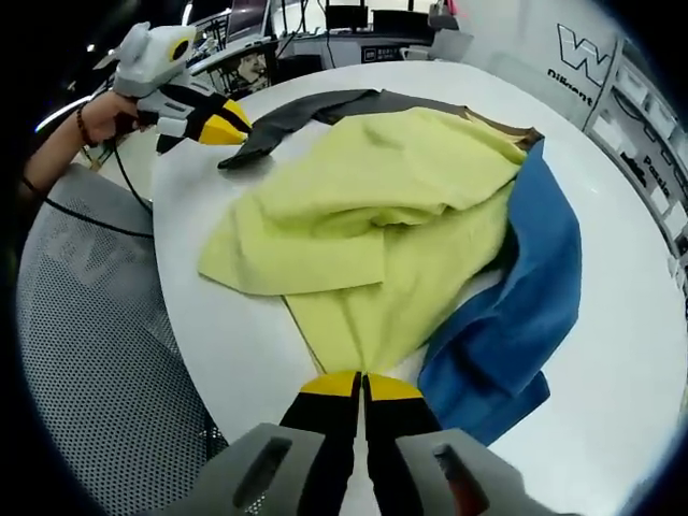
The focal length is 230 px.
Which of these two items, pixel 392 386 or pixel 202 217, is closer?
pixel 392 386

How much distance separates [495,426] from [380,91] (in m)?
0.462

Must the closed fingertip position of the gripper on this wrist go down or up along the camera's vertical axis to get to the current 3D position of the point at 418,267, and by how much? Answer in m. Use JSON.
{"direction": "up", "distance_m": 0.056}

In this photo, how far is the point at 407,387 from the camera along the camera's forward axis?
86 mm

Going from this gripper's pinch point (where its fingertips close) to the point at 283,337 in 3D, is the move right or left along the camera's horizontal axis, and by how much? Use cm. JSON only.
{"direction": "left", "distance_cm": 5.7}

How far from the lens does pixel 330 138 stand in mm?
218

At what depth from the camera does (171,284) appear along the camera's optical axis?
147 mm

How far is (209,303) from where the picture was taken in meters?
0.139

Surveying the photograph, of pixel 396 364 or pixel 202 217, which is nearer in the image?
pixel 396 364

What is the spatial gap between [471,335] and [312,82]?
0.520m

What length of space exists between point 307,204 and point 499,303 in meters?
0.132

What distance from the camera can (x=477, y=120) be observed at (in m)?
0.259

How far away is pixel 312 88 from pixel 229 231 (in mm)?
358

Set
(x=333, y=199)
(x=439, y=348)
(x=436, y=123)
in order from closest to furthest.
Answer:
(x=439, y=348) → (x=333, y=199) → (x=436, y=123)

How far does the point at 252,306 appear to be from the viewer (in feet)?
0.455

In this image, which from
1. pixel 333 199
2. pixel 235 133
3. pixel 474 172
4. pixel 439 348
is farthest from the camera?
pixel 474 172

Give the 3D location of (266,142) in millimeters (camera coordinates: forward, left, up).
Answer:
(220, 106, 147)

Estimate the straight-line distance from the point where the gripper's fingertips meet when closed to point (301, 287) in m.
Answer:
0.064

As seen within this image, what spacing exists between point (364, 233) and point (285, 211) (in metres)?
0.053

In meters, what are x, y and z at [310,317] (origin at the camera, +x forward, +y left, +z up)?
(0.134, 0.029, -0.030)

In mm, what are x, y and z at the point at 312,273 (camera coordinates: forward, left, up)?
(137, 27, -3)

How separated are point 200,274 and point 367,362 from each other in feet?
0.469

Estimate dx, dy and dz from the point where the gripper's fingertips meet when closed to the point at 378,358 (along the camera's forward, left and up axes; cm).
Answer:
(-0.6, -0.1, 0.4)

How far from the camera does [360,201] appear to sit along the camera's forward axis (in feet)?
0.426

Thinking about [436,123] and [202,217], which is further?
[436,123]

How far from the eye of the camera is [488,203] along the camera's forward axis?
166 mm

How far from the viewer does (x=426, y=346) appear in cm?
12.5
